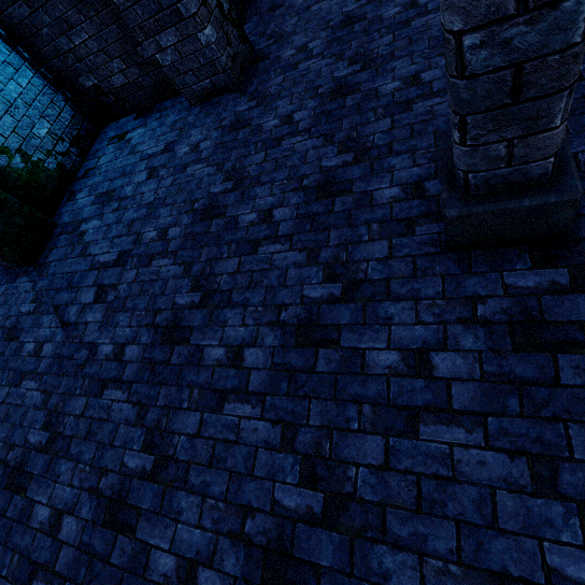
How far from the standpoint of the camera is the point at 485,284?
238cm

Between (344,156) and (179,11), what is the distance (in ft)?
9.98

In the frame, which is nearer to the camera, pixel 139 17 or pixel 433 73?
pixel 433 73

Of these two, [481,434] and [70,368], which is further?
[70,368]

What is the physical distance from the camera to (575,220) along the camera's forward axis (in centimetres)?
230

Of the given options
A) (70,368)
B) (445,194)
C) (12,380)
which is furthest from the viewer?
(12,380)

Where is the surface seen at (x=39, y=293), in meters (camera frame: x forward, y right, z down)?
(4.95, -3.66, -0.01)

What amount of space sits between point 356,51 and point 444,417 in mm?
4344

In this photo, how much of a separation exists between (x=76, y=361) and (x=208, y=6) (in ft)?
15.8

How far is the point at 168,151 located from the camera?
524cm

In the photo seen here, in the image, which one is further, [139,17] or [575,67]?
[139,17]

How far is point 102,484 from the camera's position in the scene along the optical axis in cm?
305

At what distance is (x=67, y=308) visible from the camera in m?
4.49

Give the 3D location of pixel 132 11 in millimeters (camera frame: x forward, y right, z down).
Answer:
(4266, -2083, -3673)

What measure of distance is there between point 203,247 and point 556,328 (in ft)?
10.5

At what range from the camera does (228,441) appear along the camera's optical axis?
2.71 meters

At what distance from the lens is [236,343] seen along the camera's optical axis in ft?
10.1

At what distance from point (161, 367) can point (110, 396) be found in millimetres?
648

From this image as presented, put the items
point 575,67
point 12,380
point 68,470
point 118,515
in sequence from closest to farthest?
point 575,67 < point 118,515 < point 68,470 < point 12,380

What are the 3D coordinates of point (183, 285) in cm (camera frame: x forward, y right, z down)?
(370, -118, -9)

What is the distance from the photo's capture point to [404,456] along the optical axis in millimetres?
2172

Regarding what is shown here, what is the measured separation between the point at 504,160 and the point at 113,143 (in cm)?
667

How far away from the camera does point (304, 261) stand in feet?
10.3
